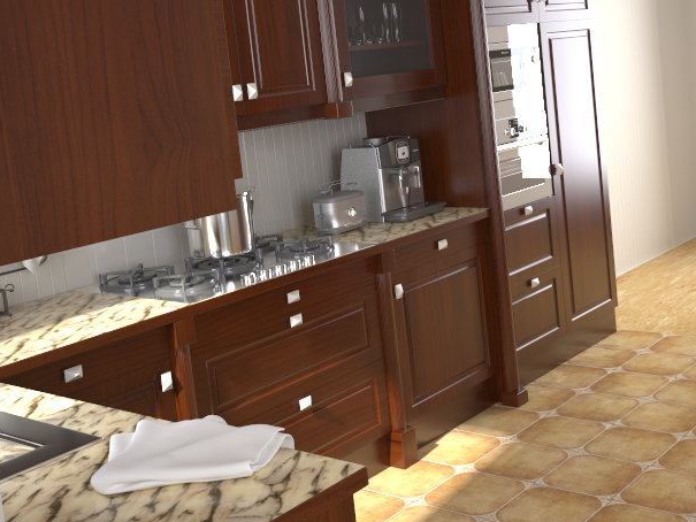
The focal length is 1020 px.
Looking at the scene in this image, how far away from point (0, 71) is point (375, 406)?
102 inches

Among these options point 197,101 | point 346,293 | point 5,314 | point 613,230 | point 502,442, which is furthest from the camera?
point 613,230

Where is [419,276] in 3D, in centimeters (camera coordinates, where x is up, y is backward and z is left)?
(-6, -375, -26)

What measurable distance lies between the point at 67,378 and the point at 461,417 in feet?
5.93

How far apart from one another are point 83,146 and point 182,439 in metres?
0.69

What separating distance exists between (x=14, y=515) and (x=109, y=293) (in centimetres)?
161

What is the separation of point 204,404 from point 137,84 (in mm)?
1843

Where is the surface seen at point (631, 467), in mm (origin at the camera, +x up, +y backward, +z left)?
(-692, -3444, -952)

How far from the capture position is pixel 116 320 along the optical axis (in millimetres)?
2844

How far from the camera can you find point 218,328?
3055 millimetres

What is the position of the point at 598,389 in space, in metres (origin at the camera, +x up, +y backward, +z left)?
(-0.53, -4.21, -1.04)

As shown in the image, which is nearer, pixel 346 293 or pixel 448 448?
pixel 346 293

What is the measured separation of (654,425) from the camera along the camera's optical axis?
12.3 feet

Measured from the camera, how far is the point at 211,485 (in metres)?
1.65

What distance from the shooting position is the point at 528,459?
3.62 meters

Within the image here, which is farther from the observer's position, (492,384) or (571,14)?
(571,14)

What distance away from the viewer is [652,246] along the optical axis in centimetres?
649

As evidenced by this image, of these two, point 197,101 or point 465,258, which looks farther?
point 465,258

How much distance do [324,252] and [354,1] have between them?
916mm

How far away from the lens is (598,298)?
4.78m

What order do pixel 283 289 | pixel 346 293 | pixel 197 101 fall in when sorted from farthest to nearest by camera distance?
1. pixel 346 293
2. pixel 283 289
3. pixel 197 101

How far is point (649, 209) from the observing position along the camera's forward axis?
21.1 feet

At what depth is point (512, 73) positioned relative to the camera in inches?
164
